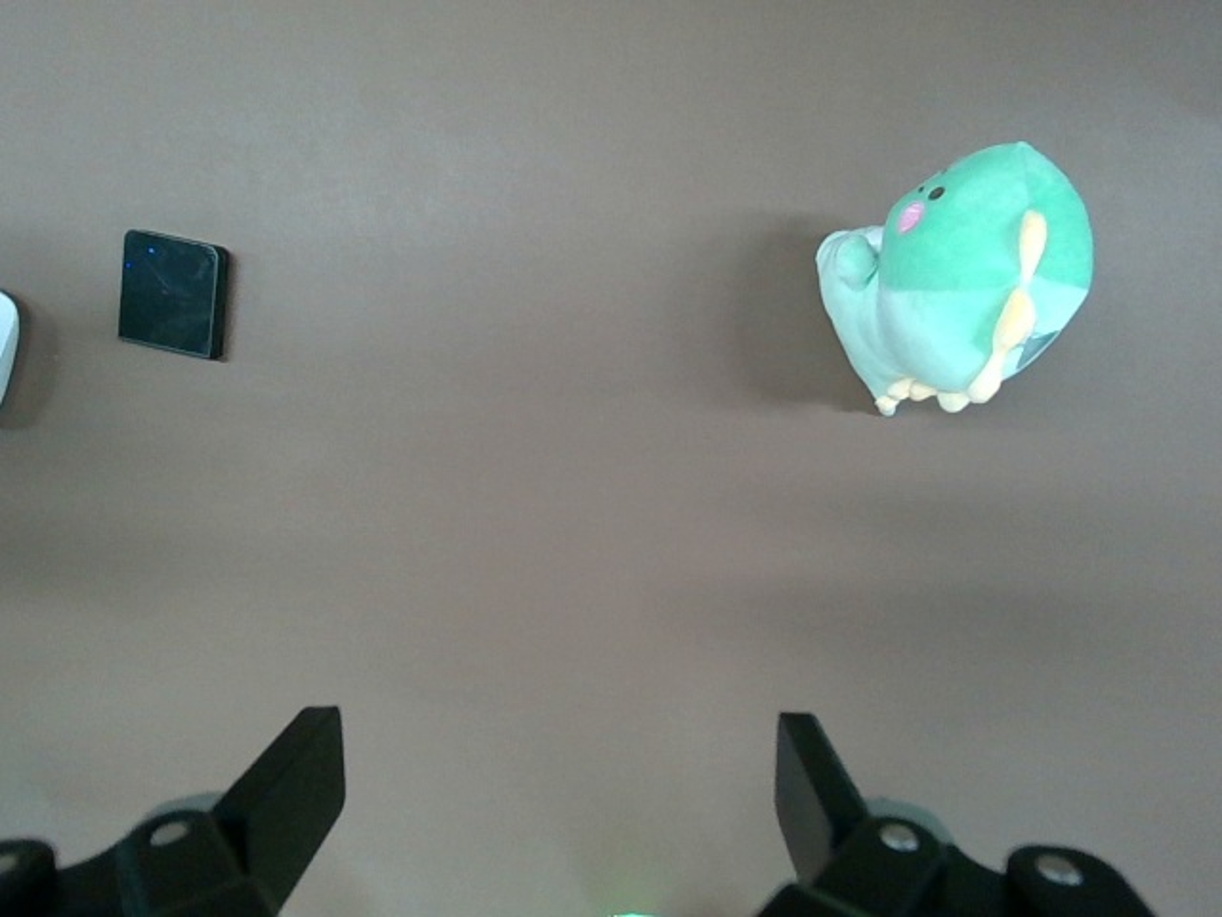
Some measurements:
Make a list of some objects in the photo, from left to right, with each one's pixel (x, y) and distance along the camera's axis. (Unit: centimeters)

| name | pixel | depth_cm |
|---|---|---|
| white plastic object | [8, 312] | 55.5 |
| black square box | [172, 295] | 54.7 |
| green plush toy | [970, 276] | 37.6 |

